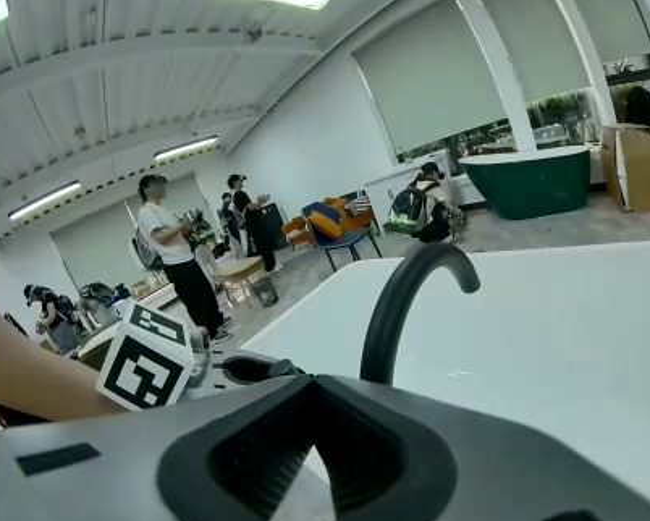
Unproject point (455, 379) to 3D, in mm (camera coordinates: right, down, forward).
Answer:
(498, 455, 829)

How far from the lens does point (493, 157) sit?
2040 millimetres

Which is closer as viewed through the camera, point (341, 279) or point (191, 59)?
point (341, 279)

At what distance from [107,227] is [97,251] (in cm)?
47.5

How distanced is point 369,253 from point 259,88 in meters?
3.15

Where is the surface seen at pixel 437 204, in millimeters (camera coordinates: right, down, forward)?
(1010, -497, 2065)

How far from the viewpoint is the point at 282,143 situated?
4.24m

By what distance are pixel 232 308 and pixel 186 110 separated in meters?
2.96

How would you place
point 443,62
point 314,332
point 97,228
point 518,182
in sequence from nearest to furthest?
point 314,332 → point 518,182 → point 443,62 → point 97,228

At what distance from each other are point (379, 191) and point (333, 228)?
1150 mm

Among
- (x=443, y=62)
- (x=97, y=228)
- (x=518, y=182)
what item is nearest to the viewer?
(x=518, y=182)

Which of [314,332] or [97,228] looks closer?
[314,332]

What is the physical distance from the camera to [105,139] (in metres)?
2.43

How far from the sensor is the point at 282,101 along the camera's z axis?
3.77m

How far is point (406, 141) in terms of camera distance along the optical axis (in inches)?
117.05

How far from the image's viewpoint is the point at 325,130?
3.58 m

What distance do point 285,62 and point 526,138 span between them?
3.24 metres

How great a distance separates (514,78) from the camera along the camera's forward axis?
1.77 m

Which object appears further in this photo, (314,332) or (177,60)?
(177,60)

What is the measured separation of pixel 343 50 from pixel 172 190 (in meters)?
3.66

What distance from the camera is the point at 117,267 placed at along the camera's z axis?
12.091ft

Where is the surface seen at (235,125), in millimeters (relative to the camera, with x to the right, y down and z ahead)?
(-1685, -2545, 4096)

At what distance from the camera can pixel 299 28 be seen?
224.2 cm
